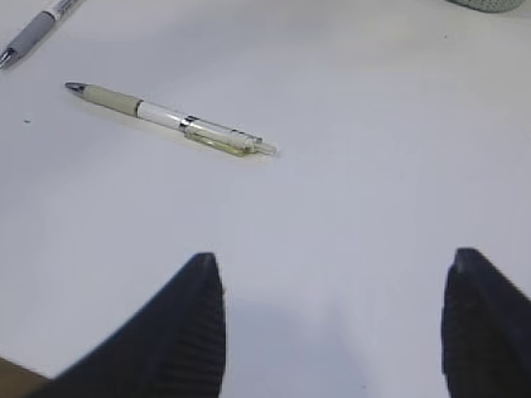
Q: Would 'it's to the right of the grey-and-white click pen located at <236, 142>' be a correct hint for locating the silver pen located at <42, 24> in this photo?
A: No
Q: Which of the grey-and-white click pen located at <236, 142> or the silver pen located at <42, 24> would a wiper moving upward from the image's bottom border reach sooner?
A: The grey-and-white click pen
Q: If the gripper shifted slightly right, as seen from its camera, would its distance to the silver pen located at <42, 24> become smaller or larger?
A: Larger
